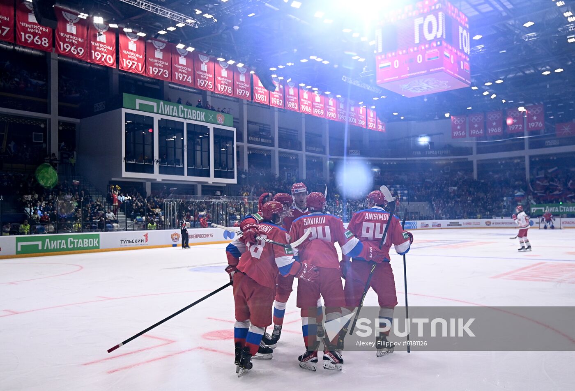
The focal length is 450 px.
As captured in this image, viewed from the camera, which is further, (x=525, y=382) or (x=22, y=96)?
(x=22, y=96)

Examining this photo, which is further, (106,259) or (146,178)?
(146,178)

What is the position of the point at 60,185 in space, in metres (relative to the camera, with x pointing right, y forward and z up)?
(-10.53, 20.84, 0.45)

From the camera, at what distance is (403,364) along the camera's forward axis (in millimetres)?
3904

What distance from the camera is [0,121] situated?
898 inches

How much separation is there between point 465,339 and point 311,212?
208cm

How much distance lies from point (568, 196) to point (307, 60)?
2562 centimetres

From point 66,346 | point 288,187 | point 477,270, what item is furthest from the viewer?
point 288,187

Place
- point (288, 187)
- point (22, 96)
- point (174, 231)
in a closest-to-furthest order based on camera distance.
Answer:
point (174, 231) < point (22, 96) < point (288, 187)

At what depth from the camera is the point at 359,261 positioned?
4406 millimetres

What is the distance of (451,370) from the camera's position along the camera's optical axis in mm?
3672

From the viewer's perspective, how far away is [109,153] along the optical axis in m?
23.8

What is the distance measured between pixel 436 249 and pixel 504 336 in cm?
1177

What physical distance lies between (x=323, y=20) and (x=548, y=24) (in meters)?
10.5

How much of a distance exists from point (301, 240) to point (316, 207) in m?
0.44

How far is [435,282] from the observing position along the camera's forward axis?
841 cm

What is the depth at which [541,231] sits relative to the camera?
26.5 meters

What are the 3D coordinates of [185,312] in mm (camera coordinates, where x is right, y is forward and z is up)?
(-1385, 6086, -1585)

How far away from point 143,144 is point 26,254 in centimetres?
1028

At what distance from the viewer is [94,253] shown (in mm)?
16344

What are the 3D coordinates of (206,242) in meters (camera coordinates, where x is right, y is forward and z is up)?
(-3.64, 20.19, -2.13)

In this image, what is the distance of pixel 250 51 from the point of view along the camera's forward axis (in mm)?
21484

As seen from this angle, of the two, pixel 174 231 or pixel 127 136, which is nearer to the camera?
pixel 174 231
